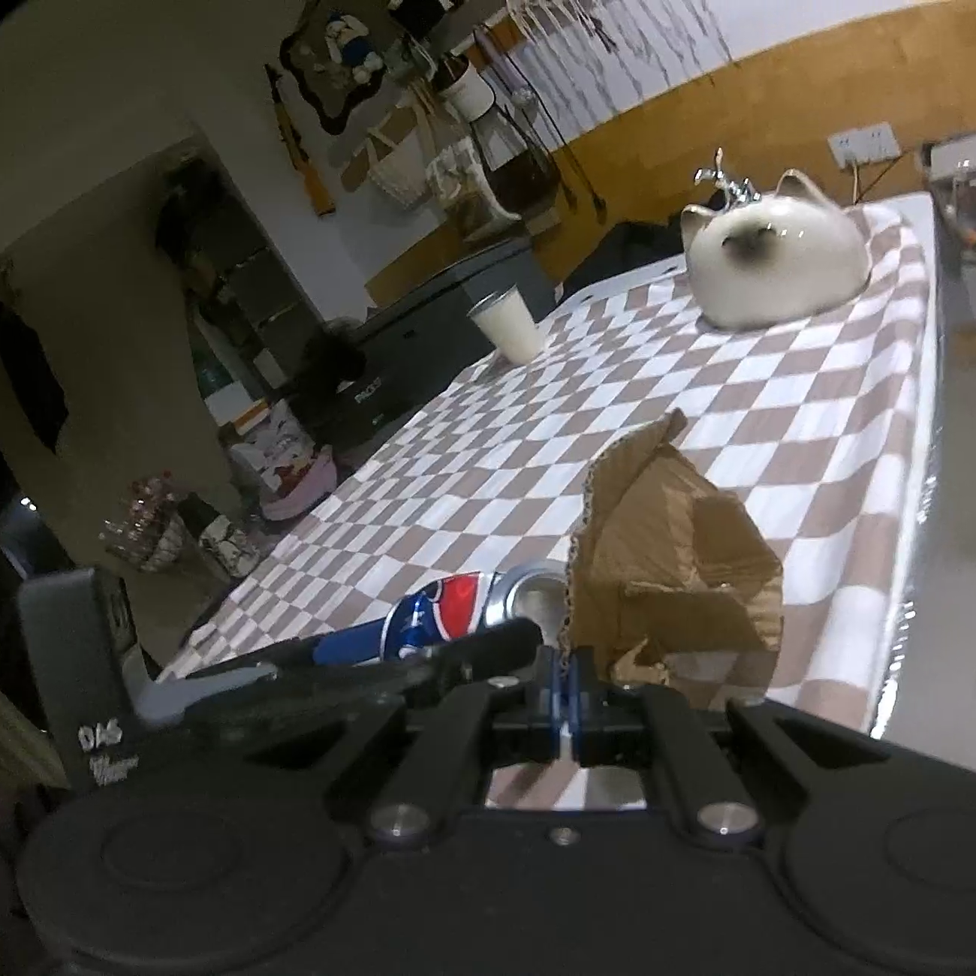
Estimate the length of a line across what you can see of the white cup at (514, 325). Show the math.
Actual size ~ 6.8 cm
Edges: (488, 340), (531, 316)
Apparent size = sqrt((531 - 488)**2 + (340 - 316)**2) = 49 px
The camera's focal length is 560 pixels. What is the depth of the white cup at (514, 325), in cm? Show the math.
Depth = focal length * actual size / apparent size = 560 * 6.8 / 49 = 77.7 cm
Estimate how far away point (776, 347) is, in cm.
39.8
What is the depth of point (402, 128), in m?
1.56
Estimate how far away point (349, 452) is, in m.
2.15
